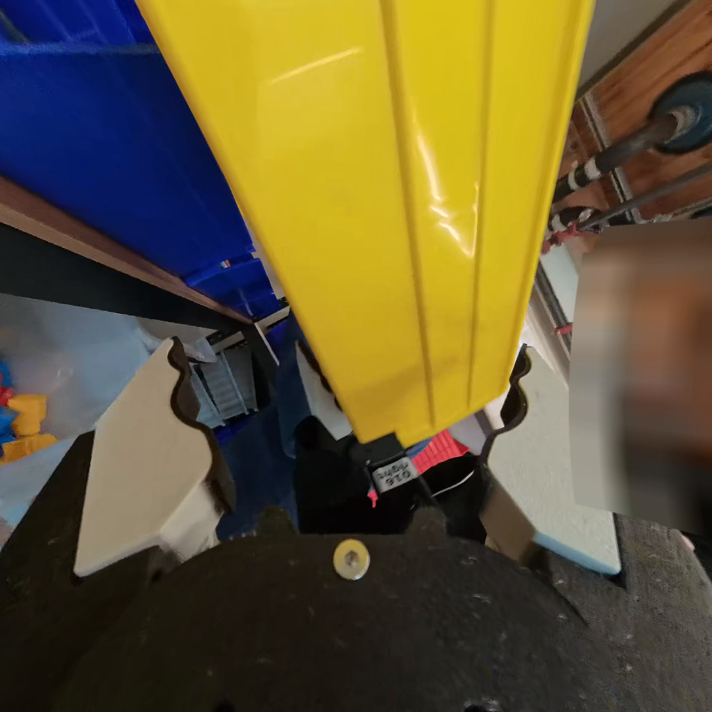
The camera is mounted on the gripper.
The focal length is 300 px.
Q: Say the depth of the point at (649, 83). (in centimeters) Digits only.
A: 148
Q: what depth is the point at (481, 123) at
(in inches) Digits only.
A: 4
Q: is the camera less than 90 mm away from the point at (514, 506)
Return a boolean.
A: true
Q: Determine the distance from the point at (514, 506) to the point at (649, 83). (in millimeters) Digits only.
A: 2434
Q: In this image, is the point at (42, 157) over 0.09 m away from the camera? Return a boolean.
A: true
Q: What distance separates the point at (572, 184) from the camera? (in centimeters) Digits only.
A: 160
